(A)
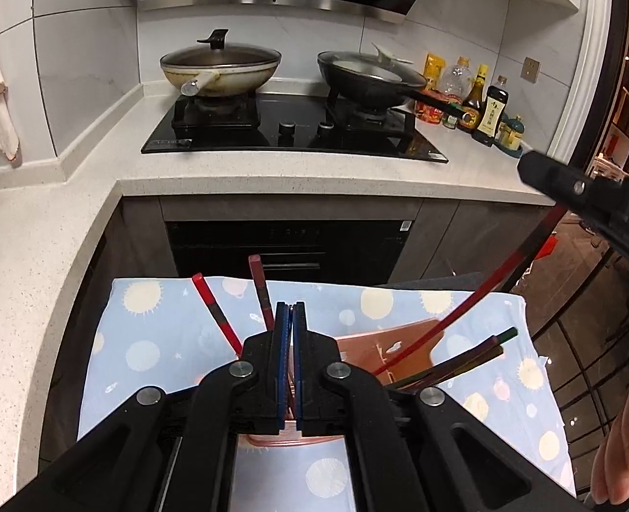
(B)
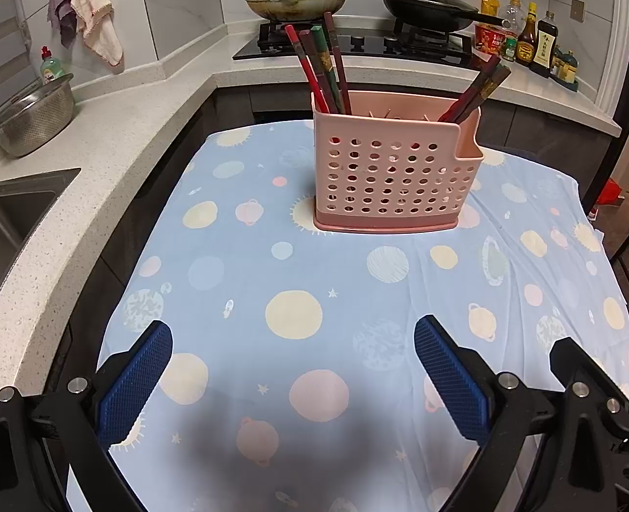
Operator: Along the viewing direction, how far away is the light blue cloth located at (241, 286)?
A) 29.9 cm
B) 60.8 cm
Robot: A) 29.9 cm
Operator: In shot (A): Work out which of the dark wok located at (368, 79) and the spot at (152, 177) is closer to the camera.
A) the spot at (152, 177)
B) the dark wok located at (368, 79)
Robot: A) the spot at (152, 177)
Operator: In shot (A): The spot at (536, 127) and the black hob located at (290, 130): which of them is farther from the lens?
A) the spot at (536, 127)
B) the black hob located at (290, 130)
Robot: A) the spot at (536, 127)
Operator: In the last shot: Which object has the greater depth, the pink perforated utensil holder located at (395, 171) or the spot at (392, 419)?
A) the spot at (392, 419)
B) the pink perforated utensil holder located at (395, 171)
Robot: B) the pink perforated utensil holder located at (395, 171)
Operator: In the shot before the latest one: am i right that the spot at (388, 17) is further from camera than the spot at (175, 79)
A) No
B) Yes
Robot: B) Yes
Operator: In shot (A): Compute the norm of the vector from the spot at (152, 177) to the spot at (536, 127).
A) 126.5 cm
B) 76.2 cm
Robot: A) 126.5 cm
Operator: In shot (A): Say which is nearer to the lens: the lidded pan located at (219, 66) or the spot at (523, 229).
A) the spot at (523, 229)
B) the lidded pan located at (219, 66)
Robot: B) the lidded pan located at (219, 66)
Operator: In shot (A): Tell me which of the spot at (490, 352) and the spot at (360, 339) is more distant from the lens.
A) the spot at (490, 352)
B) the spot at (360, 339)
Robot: B) the spot at (360, 339)
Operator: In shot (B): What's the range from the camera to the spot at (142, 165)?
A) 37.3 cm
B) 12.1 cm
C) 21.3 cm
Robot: A) 37.3 cm
